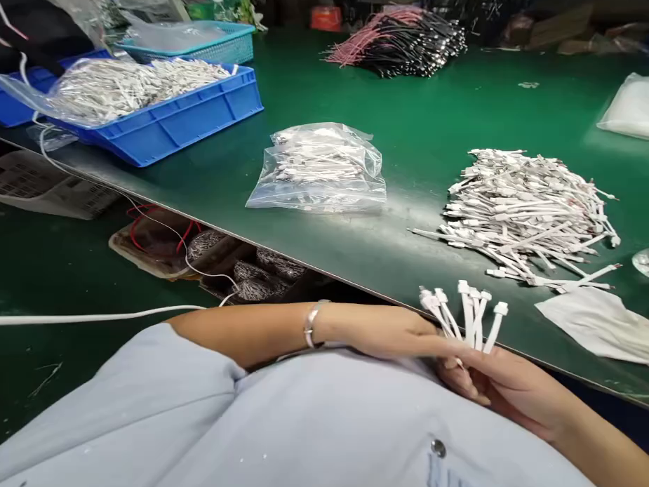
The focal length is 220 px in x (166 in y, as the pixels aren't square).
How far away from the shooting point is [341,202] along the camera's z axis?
14.27 inches

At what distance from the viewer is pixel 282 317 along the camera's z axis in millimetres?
212

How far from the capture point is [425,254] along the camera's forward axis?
1163 mm

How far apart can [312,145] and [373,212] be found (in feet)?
0.74

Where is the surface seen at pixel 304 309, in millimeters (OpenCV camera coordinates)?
(-19, 85, 218)

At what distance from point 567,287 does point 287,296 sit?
2.443 ft

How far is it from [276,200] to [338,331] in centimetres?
28.0

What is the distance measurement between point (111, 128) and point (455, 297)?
179.0cm

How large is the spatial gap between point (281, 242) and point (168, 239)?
0.51m

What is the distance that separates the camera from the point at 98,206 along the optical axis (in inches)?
57.50

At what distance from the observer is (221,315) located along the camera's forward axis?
0.743 feet

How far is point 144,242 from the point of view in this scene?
1054 millimetres

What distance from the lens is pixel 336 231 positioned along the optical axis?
1.11 m

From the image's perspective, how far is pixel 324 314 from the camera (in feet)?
0.68

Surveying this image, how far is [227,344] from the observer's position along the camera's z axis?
21.5cm

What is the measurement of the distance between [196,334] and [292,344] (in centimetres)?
9.4

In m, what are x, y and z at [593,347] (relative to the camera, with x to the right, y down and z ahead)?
(0.290, 0.148, 0.224)

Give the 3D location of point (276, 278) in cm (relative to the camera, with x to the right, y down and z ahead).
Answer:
(-19.1, 18.7, 91.8)
